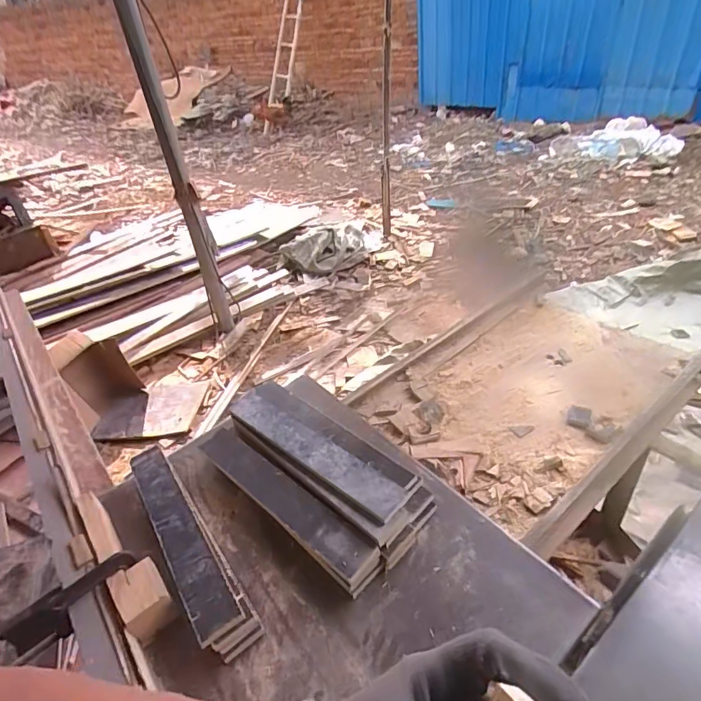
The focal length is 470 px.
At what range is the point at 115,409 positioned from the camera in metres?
2.225

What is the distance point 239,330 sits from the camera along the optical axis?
8.482 feet

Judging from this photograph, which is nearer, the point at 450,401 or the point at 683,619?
the point at 683,619

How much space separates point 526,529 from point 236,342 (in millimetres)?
1981

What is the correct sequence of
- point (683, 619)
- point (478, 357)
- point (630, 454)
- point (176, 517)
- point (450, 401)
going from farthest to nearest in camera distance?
point (478, 357) → point (450, 401) → point (630, 454) → point (176, 517) → point (683, 619)

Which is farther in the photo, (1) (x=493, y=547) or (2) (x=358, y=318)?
(2) (x=358, y=318)

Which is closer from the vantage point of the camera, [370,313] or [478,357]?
[478,357]

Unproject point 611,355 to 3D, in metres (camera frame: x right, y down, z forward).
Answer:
(0.640, 0.012, 1.168)

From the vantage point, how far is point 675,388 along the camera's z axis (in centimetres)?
101.9

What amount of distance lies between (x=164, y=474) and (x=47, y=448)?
11.54 inches

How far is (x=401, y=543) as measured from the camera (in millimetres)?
733

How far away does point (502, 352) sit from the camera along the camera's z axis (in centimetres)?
123.0

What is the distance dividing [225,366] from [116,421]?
1.823ft

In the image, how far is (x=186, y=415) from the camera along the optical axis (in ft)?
7.022

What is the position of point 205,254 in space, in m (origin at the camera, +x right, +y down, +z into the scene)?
(-0.788, -0.523, 2.570)

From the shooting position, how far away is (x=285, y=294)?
9.662 feet

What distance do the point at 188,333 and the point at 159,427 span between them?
678 millimetres

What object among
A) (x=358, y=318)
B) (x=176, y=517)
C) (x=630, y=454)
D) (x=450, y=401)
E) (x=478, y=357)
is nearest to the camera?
(x=176, y=517)

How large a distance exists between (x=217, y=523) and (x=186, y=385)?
1.598m

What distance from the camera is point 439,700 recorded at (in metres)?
0.258

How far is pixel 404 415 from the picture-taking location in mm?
1064

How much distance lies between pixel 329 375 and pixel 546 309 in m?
1.118

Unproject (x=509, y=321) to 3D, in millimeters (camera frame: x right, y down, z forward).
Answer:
(438, -81, 1312)
